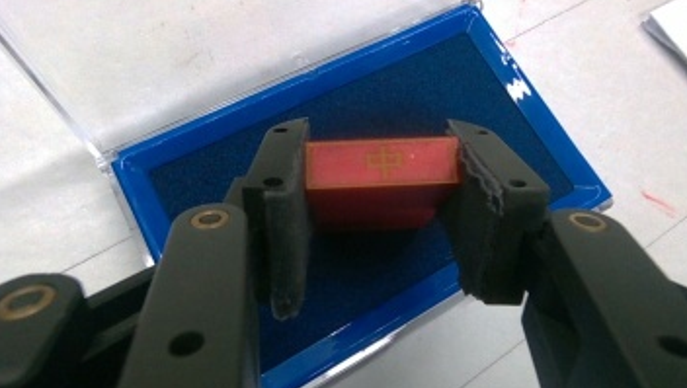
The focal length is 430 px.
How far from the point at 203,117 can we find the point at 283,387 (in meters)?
0.080

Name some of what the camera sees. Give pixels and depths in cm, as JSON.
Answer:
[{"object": "red stamp block", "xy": [383, 184], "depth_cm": 9.4}, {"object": "blue ink-pad case", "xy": [529, 129], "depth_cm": 14.0}]

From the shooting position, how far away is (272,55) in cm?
15.7

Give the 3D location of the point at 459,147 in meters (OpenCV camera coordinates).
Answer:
(0.027, -0.011, 0.097)

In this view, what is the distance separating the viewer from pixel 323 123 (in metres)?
0.136

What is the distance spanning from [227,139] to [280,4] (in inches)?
2.59

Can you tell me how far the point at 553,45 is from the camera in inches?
6.64

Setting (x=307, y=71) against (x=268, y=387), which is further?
(x=307, y=71)

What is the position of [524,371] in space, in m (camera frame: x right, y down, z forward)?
(0.057, 0.056, 0.131)

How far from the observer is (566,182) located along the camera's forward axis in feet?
0.443

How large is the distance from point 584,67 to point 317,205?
13.2cm

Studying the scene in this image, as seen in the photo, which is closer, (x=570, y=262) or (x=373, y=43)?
(x=570, y=262)

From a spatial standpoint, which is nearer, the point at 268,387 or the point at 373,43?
the point at 268,387

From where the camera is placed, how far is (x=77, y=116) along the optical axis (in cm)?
14.3

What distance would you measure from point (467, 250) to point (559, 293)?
0.076ft

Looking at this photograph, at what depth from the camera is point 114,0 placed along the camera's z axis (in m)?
0.157

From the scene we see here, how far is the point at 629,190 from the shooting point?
0.500 ft

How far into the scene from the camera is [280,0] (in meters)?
0.164
